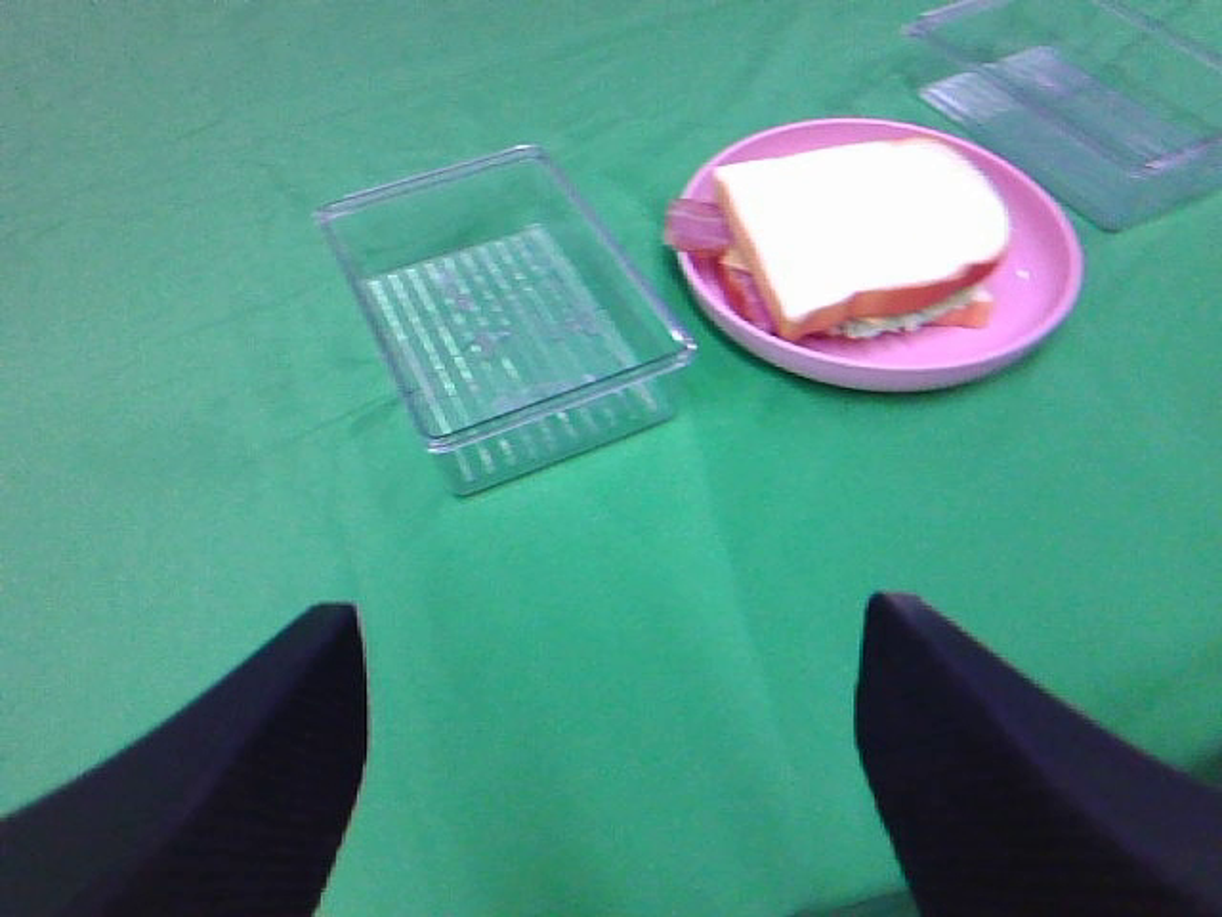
<question>Moving sideways at a steady speed, the plate at 1033,285 would exit the picture quickest by heading which way, left or right?</question>
<answer>right</answer>
<question>Hit the plate at 1033,285 from its left side, as seen in the image: would it move toward the picture's middle?</question>
<answer>no</answer>
